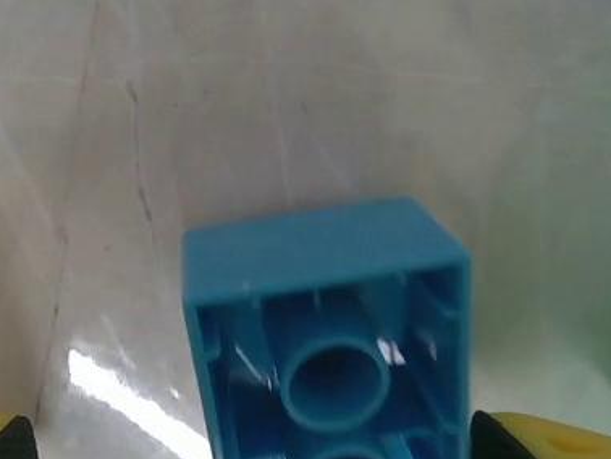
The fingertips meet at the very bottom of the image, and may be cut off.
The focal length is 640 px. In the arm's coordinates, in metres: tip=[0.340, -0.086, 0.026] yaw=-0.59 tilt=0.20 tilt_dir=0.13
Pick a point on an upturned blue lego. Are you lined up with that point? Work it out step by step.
Upturned blue lego: pixel (330, 387)
Going straight down, the gripper lands at: (251, 447)
Gap right in the image ≈ 0.008 m
Gap up in the image ≈ 0.016 m
Image right, in the arm's axes = (cos(yaw), sin(yaw)) = (cos(-0.59), sin(-0.59)) = (0.831, -0.556)
Image up, in the arm's axes = (-sin(yaw), cos(yaw)) = (0.556, 0.831)
Move = gap right · image right + gap up · image up = 0.008 · (0.831, -0.556) + 0.016 · (0.556, 0.831) = (0.016, 0.009) m
Target = tip + move = (0.340, -0.086) + (0.016, 0.009) = (0.356, -0.077) m
Distance to move = √(0.016² + 0.009²) = 0.018 m
Lined up (within 0.02 m)? 0.018 < 0.02, so yes
